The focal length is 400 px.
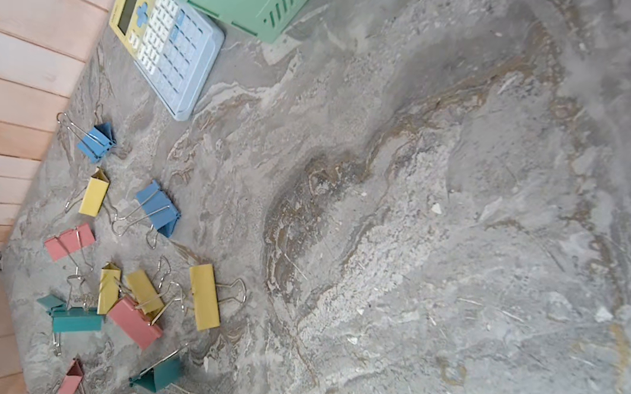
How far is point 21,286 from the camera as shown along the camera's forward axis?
2.093 ft

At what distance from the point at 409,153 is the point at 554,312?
0.350ft

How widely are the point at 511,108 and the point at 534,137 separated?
0.059 feet

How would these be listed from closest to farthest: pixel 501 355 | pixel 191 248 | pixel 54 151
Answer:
1. pixel 501 355
2. pixel 191 248
3. pixel 54 151

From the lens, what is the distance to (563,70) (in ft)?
0.656

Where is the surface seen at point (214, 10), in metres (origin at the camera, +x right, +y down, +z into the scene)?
(-0.066, -0.109, 0.260)

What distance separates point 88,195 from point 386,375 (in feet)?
1.275

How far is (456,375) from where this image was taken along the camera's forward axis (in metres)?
0.219

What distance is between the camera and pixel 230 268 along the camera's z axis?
1.083ft

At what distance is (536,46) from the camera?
0.207 m

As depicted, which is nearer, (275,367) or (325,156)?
(325,156)

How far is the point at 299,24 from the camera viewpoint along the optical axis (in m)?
0.294

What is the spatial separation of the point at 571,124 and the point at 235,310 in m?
0.256

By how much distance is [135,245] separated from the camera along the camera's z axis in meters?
0.422

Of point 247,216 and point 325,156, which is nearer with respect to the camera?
point 325,156

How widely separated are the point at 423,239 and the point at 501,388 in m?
0.083

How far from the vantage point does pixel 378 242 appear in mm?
251

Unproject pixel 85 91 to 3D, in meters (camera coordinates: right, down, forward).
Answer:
(-0.291, -0.122, 0.496)

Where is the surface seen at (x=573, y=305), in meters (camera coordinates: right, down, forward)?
(0.120, 0.048, 0.191)

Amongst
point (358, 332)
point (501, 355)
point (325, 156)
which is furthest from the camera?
point (325, 156)

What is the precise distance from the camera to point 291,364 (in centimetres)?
28.7

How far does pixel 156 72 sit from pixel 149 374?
10.15 inches

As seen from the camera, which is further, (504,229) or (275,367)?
(275,367)
